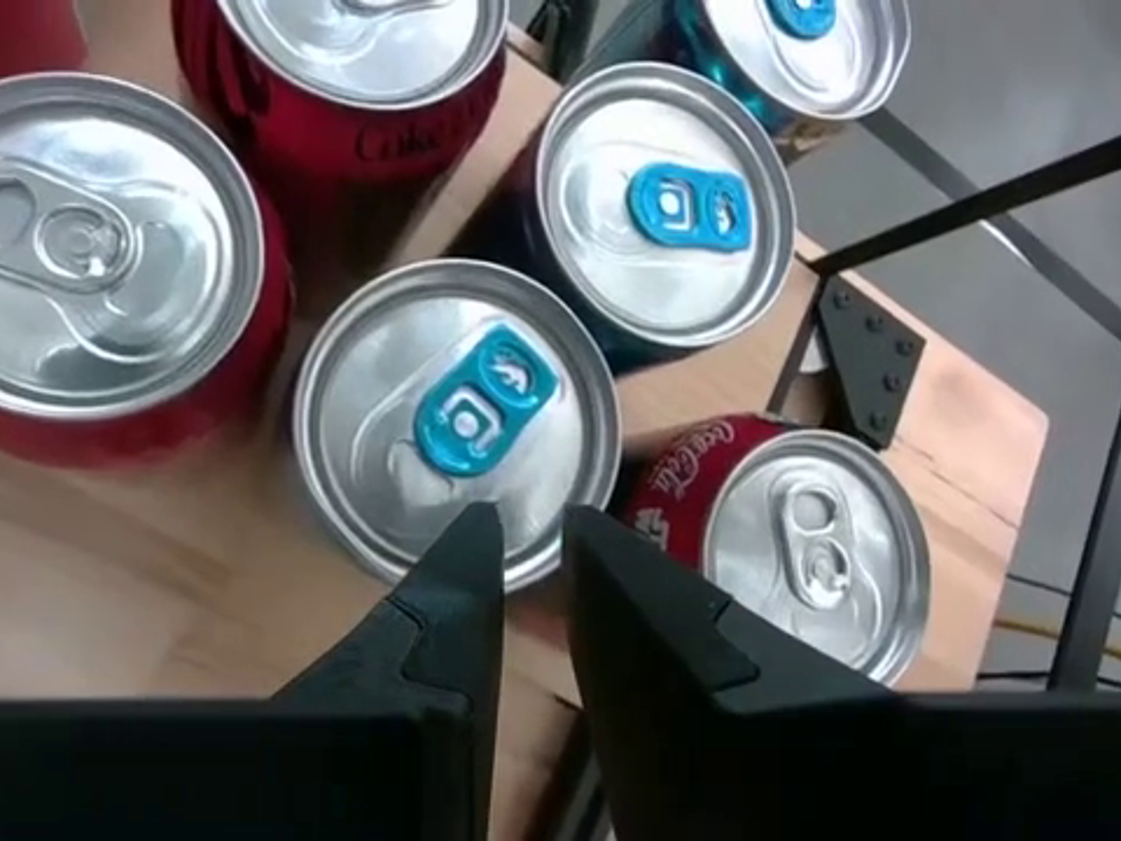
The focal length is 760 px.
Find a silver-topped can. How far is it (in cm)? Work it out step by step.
Location: (634, 213)
Edge pixels: (538, 135), (769, 305)
Span in pixels = √((769 - 538)² + (305 - 135)²) = 287 px
Physical span ≈ 5.1 cm
Distance from the camera = focal length · physical span / span in pixels = 760 · 5.1 / 287 = 13.5 cm
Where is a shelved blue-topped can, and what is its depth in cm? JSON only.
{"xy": [804, 57], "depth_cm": 14.4}
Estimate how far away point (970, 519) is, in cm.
37.3
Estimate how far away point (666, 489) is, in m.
0.150
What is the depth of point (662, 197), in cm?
13.0
